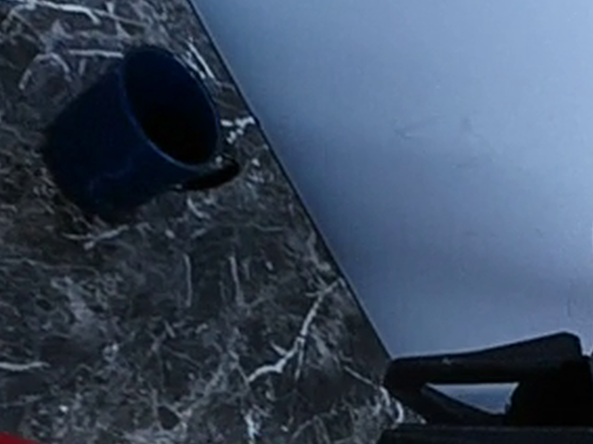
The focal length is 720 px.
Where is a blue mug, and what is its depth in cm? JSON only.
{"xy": [137, 135], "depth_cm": 40.0}
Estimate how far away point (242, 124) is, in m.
0.664
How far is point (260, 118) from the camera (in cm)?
76.5
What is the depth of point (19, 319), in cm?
37.1
